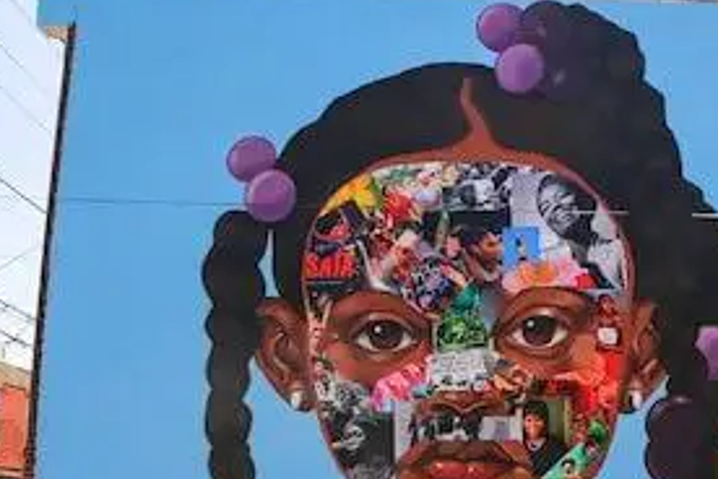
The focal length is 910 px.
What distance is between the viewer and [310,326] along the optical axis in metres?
8.76

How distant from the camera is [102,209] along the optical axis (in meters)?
9.33

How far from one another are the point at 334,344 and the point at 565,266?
235 centimetres

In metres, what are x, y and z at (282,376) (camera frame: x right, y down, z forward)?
(-0.71, 1.30, 8.66)

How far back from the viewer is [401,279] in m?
8.79

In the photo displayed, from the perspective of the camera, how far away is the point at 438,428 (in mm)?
8391

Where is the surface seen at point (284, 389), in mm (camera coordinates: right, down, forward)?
(-686, 1421, 8640)

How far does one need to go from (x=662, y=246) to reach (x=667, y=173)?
0.76 metres

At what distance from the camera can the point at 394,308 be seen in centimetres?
873

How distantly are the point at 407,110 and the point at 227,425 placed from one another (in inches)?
139

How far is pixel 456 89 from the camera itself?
9.31 meters

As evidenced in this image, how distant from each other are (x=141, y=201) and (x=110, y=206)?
1.01ft

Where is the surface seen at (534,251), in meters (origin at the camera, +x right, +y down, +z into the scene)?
(1.70, 0.12, 8.74)

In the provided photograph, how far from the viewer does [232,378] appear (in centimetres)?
871

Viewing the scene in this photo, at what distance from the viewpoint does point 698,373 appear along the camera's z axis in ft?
27.6

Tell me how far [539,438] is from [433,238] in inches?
85.5

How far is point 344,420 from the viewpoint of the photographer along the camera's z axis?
850cm

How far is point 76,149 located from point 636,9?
5.77 m
